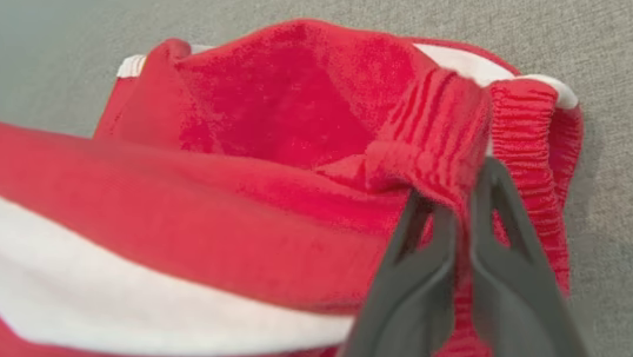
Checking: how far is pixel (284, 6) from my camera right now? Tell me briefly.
Seen from the camera, pixel (284, 6) lies at a depth of 0.314 metres.

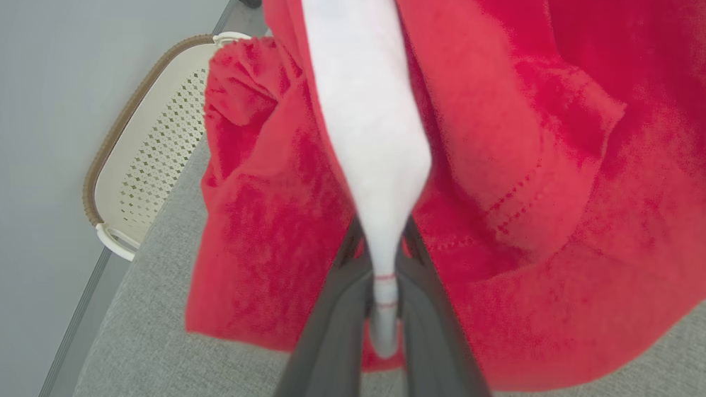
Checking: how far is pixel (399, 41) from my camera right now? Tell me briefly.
Seen from the camera, pixel (399, 41) lies at a depth of 0.086 metres.

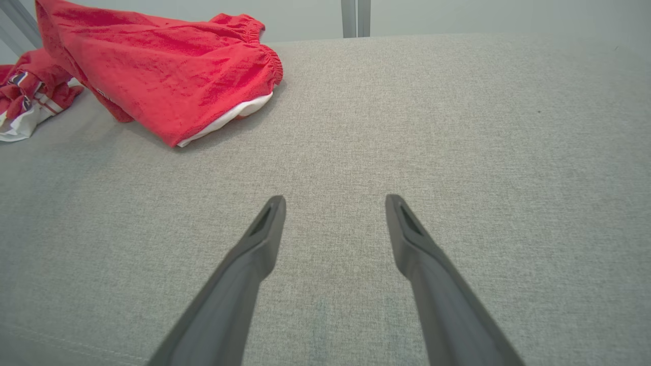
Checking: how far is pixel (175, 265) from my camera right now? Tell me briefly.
Seen from the camera, pixel (175, 265) lies at a depth of 0.202 metres.

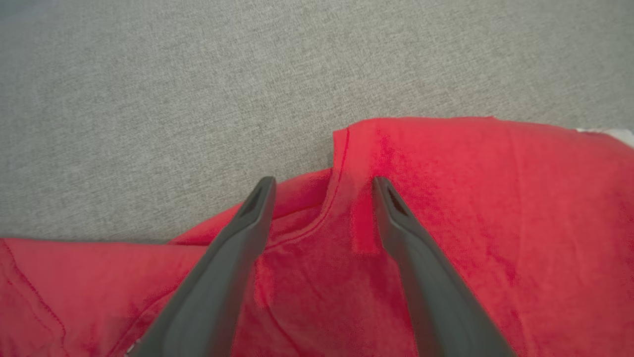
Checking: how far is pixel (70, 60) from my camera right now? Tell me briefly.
Seen from the camera, pixel (70, 60) lies at a depth of 0.146 metres.

